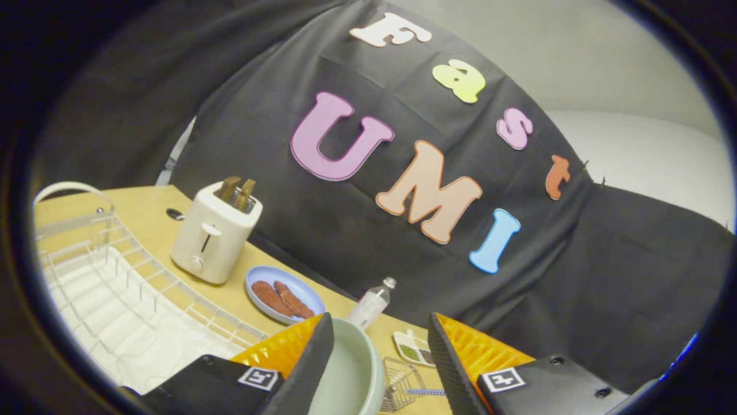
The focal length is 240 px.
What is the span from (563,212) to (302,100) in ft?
4.428

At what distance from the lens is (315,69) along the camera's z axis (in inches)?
29.14

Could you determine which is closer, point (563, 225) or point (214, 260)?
point (214, 260)

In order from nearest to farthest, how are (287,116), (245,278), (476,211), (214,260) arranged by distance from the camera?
1. (214,260)
2. (245,278)
3. (287,116)
4. (476,211)

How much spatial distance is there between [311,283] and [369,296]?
0.235 metres

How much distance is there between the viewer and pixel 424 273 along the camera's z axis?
2.791ft

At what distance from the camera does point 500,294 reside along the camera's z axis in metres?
0.913

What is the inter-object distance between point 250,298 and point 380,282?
0.509 meters

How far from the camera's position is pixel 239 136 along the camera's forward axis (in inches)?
28.28

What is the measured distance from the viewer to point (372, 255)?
81.8 cm

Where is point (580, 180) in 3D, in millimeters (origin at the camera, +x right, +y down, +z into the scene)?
(1196, -207, 967)

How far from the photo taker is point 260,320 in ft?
1.294

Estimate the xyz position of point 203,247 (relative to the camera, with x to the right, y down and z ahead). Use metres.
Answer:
(-0.303, 0.076, 0.358)

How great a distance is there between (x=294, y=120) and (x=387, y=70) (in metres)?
0.416

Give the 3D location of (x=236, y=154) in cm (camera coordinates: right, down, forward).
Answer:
(-45.7, -21.3, 72.3)

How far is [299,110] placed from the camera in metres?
0.743

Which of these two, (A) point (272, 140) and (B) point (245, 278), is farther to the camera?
(A) point (272, 140)

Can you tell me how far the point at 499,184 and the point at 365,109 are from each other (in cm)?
63.1

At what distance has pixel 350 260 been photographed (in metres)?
0.809

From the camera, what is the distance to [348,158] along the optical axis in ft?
2.580

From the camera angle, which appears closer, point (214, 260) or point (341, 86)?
point (214, 260)

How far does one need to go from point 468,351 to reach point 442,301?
89.4 centimetres

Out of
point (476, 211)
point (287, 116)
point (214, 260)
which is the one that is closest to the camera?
point (214, 260)
